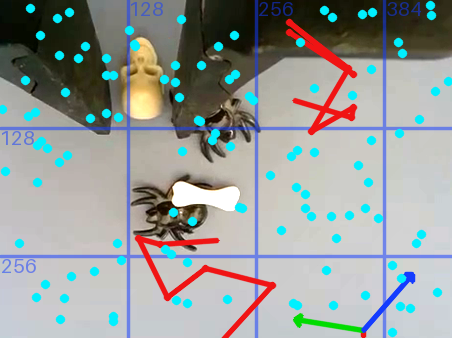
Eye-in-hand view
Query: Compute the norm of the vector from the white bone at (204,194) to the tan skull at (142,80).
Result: 4.6 cm.
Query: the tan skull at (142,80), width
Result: 1.4 cm.
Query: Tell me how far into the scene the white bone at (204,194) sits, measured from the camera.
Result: 11.7 cm.
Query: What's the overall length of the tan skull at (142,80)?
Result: 2.6 cm.
